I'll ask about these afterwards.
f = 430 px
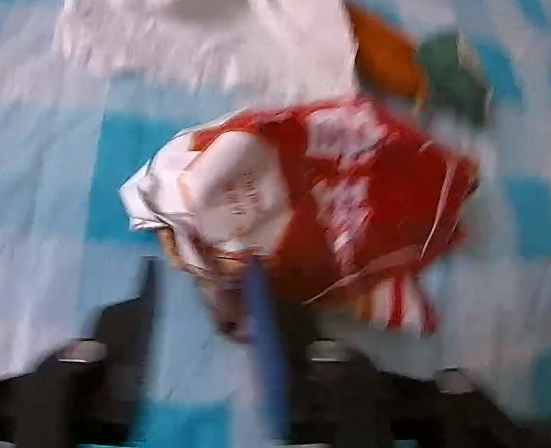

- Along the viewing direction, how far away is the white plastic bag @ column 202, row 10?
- 0.187 metres
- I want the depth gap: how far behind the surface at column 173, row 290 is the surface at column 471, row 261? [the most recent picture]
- 0.054 metres
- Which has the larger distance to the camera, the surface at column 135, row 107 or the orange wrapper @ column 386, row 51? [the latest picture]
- The orange wrapper @ column 386, row 51
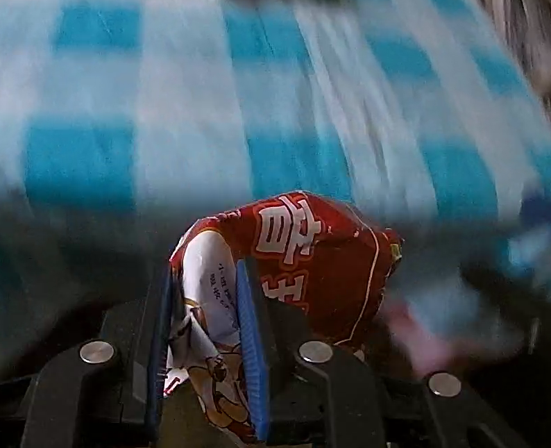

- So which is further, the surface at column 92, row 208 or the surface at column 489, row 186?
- The surface at column 489, row 186
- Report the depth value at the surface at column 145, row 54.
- 0.229 metres
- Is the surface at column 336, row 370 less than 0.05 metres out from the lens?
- No
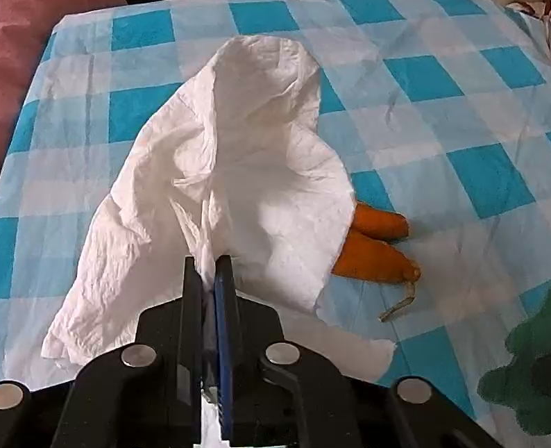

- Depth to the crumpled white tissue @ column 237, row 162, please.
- 0.120 metres
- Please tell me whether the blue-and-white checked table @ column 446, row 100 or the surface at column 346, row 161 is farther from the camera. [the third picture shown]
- The blue-and-white checked table @ column 446, row 100
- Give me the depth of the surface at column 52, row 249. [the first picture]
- 0.136 metres
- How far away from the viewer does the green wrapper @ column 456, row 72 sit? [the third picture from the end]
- 0.207 metres
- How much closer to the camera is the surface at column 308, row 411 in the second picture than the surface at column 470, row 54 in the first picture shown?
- 0.146 metres
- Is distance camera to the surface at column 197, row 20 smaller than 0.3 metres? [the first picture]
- Yes
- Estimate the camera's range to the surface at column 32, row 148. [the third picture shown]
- 0.253 metres
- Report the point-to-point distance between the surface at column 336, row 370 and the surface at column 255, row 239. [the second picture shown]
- 0.072 metres
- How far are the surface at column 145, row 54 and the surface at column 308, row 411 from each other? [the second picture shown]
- 0.221 metres
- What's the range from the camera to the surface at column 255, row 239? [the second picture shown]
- 0.145 metres
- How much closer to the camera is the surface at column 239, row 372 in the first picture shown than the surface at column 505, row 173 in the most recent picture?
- 0.124 metres
